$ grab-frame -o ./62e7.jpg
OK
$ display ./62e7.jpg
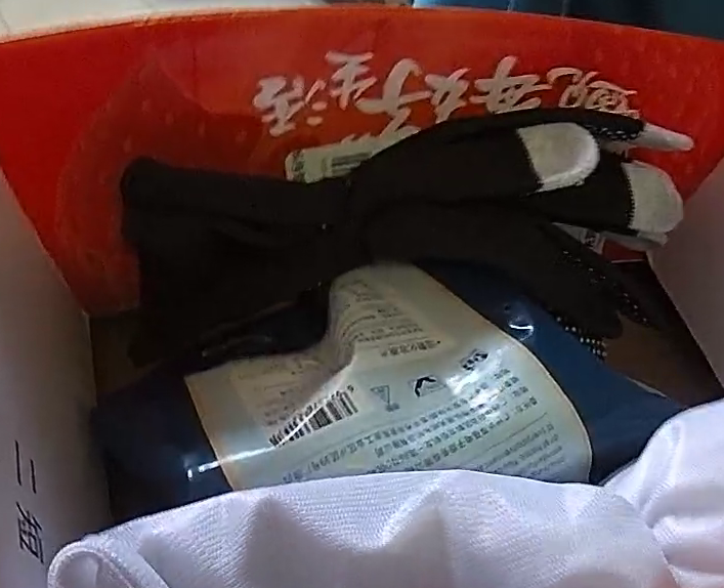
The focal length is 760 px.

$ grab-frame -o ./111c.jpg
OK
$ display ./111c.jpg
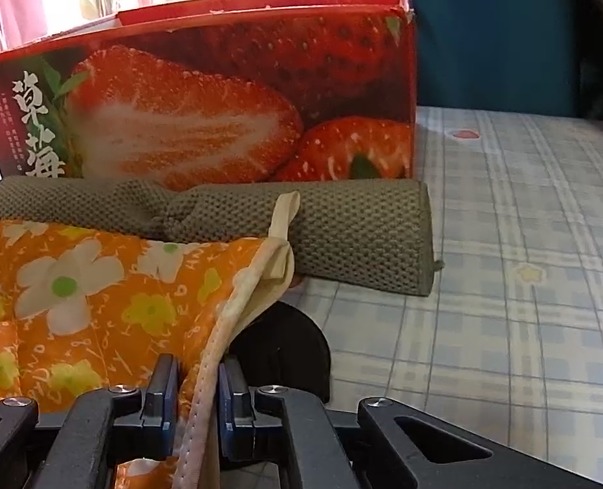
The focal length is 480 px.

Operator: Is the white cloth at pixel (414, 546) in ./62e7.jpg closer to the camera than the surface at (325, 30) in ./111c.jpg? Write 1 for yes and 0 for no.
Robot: 1
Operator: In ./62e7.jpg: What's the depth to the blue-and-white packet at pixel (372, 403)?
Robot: around 195 millimeters
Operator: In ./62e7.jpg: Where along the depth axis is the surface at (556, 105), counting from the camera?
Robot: around 257 millimeters
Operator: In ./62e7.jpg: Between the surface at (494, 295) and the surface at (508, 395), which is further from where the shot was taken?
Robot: the surface at (494, 295)
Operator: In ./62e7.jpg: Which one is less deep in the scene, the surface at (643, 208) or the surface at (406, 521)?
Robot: the surface at (406, 521)
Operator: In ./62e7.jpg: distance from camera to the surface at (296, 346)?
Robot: around 222 millimeters
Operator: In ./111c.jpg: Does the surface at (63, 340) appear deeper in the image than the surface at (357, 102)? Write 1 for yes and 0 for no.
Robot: 0
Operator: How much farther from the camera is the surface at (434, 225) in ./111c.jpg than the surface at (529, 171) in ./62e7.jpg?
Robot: 54 millimeters
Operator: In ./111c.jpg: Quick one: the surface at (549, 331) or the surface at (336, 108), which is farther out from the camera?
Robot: the surface at (336, 108)
